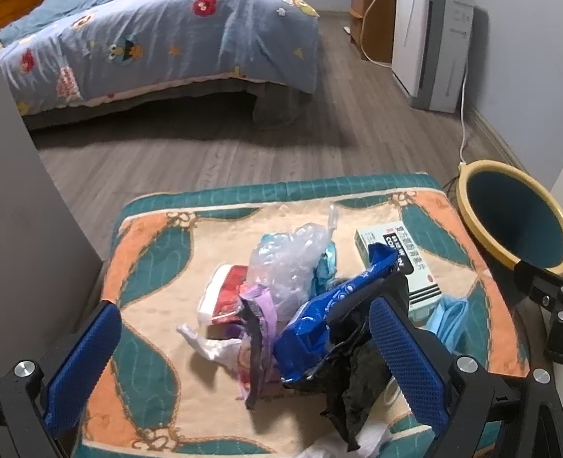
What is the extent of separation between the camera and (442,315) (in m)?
0.287

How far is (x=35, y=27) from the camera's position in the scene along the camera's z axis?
1.024 m

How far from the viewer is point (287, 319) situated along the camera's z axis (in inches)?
11.09

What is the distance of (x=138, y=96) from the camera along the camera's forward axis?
3.168 feet

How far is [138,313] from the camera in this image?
32.8 cm

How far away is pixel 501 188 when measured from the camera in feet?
1.608

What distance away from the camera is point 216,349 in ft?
0.964

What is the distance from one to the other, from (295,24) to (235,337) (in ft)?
2.767

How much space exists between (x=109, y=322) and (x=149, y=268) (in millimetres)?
302

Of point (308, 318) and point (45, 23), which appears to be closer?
point (308, 318)

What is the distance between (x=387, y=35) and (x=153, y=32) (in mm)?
1320

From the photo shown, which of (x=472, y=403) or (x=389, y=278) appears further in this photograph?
(x=389, y=278)

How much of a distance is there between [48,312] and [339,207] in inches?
19.30

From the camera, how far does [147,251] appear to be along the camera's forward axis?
0.388 m

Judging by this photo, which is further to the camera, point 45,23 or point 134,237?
point 45,23

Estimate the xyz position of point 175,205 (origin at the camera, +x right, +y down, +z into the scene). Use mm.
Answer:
(-156, -34, 435)

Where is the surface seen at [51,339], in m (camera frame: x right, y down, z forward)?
(-0.376, 0.193, 0.387)

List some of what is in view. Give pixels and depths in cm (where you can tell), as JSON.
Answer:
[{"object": "cushion", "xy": [145, 245], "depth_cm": 39.2}, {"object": "clear crumpled plastic bag", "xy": [287, 260]}, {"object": "purple wrapper", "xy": [262, 336], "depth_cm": 23.7}, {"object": "blue snack bag", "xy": [327, 315], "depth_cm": 22.1}, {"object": "black plastic bag", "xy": [357, 376], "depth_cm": 19.7}]
